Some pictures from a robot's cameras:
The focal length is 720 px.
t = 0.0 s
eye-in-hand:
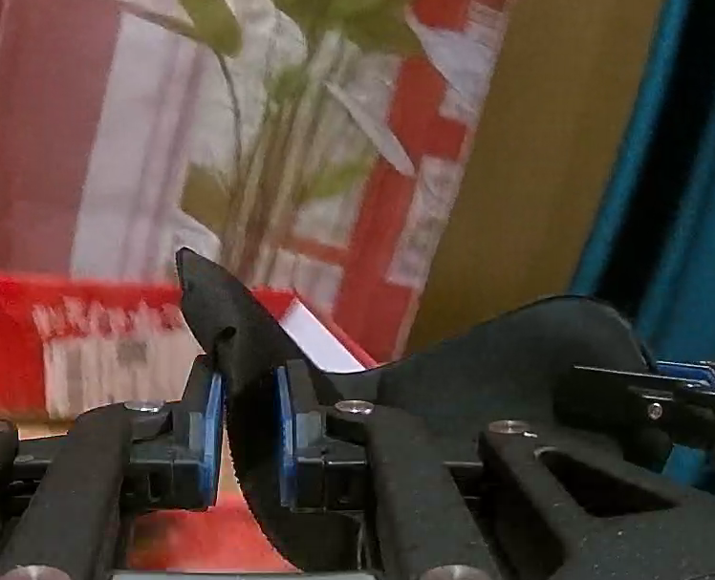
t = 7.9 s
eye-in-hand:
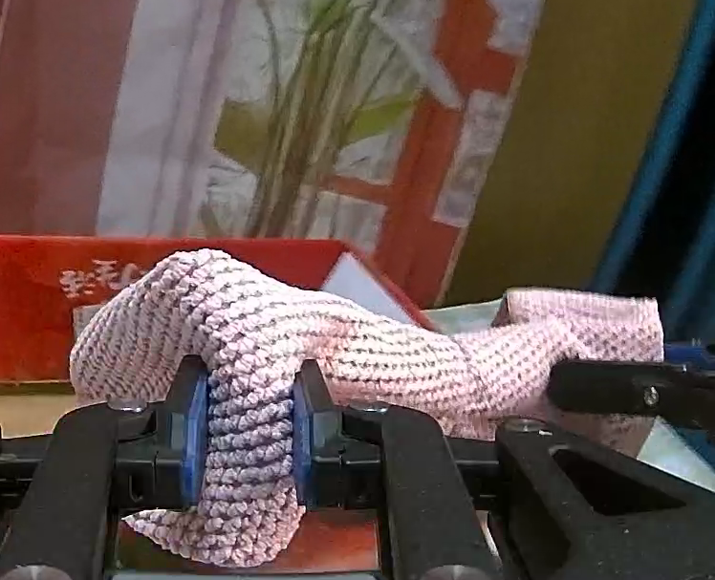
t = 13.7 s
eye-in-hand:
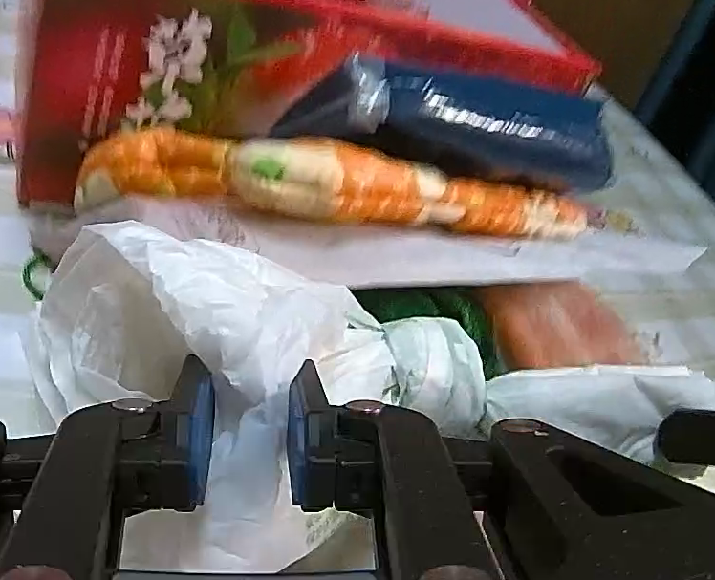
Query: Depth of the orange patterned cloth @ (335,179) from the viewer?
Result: 22.4 centimeters
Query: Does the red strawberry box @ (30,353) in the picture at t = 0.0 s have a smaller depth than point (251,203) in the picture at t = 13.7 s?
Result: no
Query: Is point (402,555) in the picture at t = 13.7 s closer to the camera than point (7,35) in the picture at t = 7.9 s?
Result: yes
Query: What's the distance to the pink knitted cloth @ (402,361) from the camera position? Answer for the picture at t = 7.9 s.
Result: 17.9 centimeters
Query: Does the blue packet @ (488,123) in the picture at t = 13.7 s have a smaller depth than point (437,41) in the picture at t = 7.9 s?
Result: yes
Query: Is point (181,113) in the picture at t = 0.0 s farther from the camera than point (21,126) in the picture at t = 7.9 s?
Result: yes
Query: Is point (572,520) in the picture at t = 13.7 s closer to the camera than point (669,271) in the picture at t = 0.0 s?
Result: yes
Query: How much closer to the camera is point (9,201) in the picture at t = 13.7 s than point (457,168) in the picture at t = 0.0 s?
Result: 46.1 centimeters
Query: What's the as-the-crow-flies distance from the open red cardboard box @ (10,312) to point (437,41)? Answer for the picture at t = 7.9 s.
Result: 45.2 centimeters
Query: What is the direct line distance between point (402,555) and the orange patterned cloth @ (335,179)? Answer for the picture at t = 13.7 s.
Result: 16.7 centimeters
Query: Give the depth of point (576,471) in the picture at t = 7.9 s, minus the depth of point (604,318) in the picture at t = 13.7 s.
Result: -25.2 centimeters
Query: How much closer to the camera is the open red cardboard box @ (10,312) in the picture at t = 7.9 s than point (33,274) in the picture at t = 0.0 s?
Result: 21.8 centimeters
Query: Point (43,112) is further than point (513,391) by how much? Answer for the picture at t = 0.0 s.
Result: 33.3 centimeters
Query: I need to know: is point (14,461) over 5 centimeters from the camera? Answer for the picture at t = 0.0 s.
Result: yes
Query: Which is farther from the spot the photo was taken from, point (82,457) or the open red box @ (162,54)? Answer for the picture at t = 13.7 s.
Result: the open red box @ (162,54)
